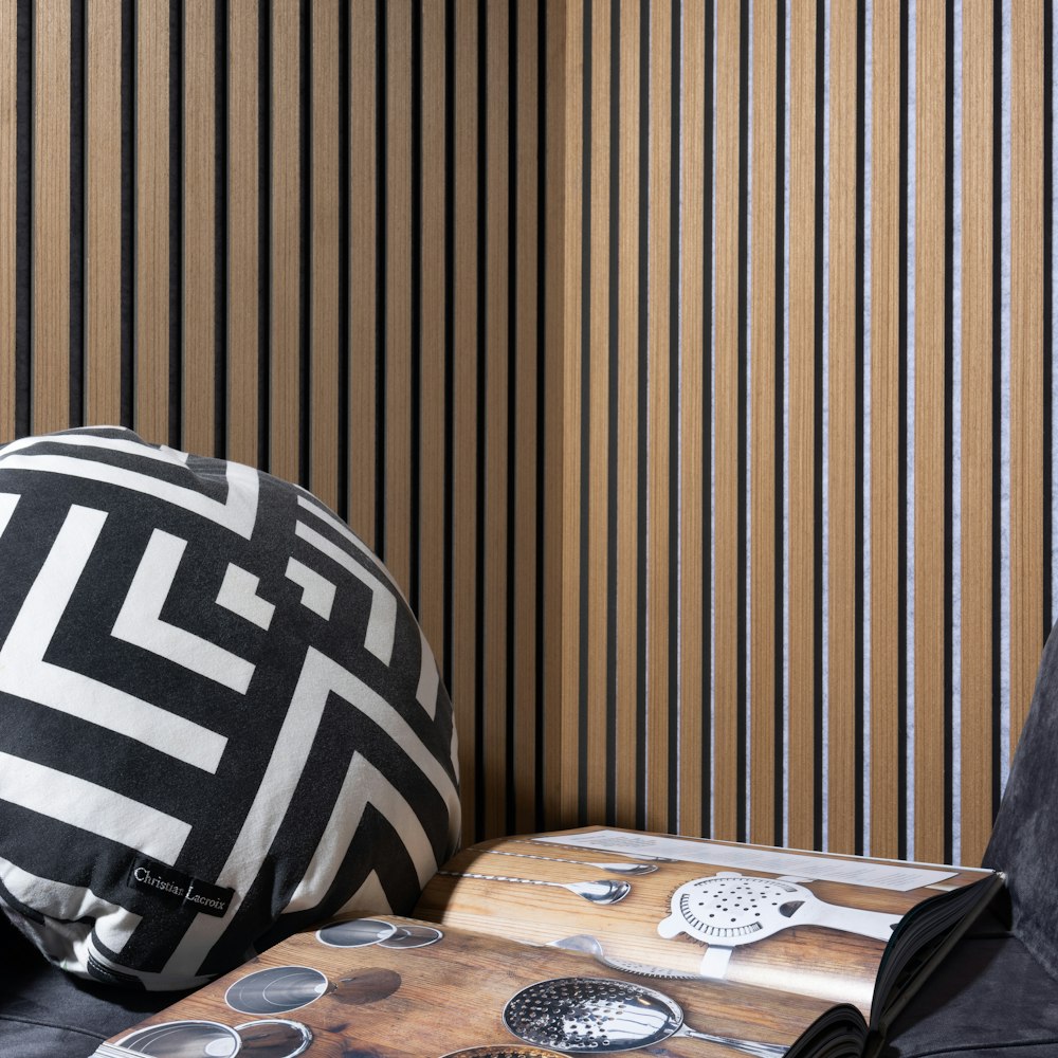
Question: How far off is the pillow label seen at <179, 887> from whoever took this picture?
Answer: 75.3 cm

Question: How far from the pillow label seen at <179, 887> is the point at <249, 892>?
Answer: 3.7 cm

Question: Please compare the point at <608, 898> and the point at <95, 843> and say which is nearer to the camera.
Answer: The point at <95, 843>

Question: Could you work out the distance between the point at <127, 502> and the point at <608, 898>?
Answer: 34.2 cm

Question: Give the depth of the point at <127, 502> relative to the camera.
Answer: 79.8 cm

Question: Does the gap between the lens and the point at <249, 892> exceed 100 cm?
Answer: No

